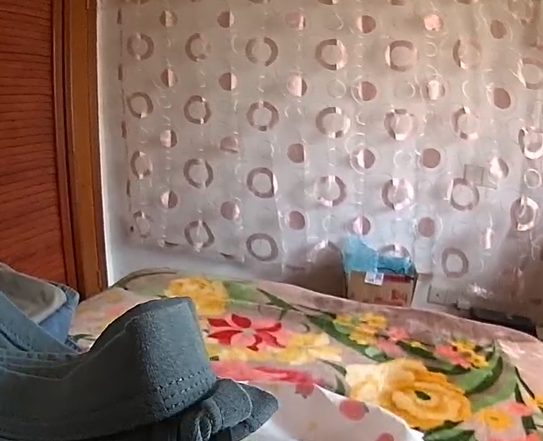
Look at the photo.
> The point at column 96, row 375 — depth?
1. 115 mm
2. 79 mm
1
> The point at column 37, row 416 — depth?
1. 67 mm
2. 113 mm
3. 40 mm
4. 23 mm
2
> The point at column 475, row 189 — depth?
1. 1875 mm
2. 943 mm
1
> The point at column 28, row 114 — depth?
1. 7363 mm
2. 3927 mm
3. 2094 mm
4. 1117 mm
4
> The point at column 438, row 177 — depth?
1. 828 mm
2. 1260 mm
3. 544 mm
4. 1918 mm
4
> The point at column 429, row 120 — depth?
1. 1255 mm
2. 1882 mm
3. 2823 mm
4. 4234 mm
2
